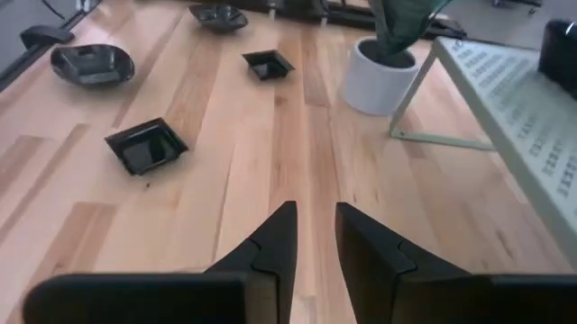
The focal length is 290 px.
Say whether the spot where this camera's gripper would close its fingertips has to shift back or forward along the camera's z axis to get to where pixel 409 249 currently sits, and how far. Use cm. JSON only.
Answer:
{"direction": "back", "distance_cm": 4.1}

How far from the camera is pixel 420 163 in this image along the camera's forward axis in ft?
1.233

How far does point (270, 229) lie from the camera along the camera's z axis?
0.263 feet

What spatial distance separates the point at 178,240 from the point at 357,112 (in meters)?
0.295

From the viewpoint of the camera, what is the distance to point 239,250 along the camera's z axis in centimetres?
6.8

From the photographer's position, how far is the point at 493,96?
0.240 m

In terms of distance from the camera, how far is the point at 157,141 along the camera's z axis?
317 millimetres

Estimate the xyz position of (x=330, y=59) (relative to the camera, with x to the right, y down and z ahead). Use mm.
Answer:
(72, -187, 516)

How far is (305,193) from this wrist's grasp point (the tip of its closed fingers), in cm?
20.5

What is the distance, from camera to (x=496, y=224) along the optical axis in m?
0.328

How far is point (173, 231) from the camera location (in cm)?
26.2

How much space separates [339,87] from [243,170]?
9.00 inches

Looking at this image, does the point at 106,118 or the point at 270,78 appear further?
the point at 270,78

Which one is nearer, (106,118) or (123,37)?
(106,118)

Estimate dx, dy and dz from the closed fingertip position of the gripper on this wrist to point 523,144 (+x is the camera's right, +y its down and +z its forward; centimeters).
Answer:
(15.3, -3.3, 9.4)

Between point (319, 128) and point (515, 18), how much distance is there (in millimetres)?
4313

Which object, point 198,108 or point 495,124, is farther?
point 198,108

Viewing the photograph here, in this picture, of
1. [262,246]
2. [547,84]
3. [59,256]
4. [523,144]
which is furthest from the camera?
[547,84]

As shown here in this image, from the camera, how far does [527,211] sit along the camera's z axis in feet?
1.148

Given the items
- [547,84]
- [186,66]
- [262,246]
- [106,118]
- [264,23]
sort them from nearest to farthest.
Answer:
[262,246]
[547,84]
[106,118]
[186,66]
[264,23]

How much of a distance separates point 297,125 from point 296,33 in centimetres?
27.1

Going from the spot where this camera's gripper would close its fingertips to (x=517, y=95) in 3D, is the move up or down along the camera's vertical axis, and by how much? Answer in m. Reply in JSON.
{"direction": "up", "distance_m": 0.078}

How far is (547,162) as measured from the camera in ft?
0.636

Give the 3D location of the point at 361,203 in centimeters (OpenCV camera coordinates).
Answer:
(7.9, 4.2, 31.7)

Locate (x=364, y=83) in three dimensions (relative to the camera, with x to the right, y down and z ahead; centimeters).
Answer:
(10.3, -11.2, 39.9)

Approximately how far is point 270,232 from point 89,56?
16.95 inches

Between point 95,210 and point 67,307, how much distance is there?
10.70 inches
